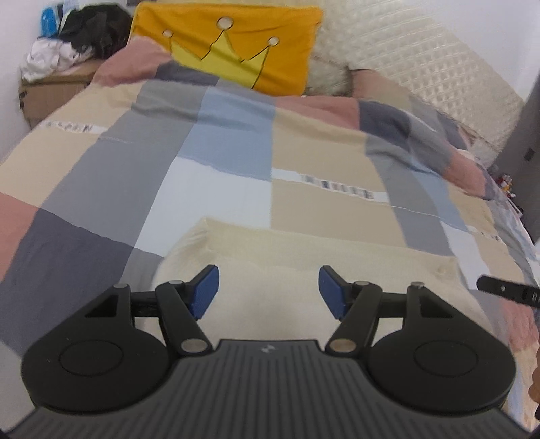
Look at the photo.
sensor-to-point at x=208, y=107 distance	51.7 cm
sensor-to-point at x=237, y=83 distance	67.1 cm
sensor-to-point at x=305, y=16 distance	63.7 cm
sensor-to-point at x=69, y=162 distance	32.2 cm
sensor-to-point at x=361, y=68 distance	80.7 cm
